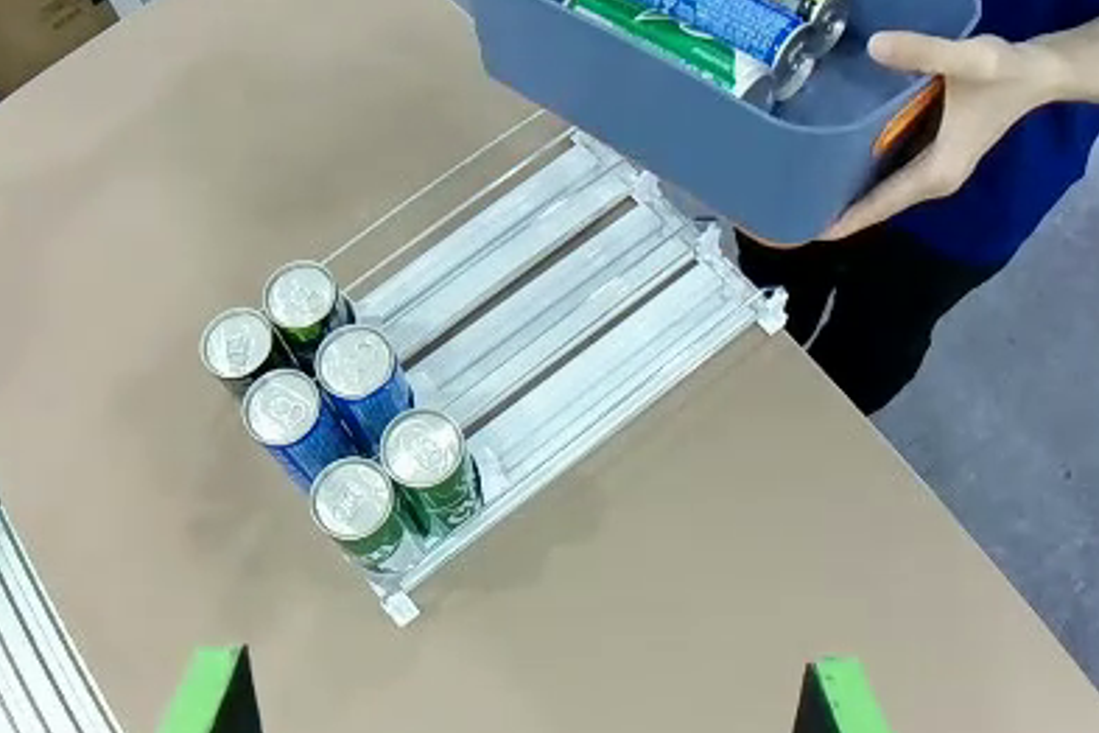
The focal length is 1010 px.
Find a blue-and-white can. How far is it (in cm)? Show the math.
Pixel: (364, 384)
Opposite edges: (333, 405), (399, 363)
Apparent size = sqrt((399 - 333)^2 + (405 - 363)^2) = 78 px
Actual size ≈ 5.0 cm
Distance from the camera = focal length * actual size / apparent size = 1010 * 5.0 / 78 = 64.7 cm
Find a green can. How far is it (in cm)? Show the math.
Pixel: (429, 457)
Opposite edges: (402, 485), (467, 453)
Apparent size = sqrt((467 - 402)^2 + (485 - 453)^2) = 72 px
Actual size ≈ 4.4 cm
Distance from the camera = focal length * actual size / apparent size = 1010 * 4.4 / 72 = 61.7 cm
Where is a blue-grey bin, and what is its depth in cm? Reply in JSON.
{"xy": [787, 169], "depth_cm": 48.6}
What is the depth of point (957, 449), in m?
1.661
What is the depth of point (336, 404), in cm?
64.7
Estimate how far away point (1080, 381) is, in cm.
168.6
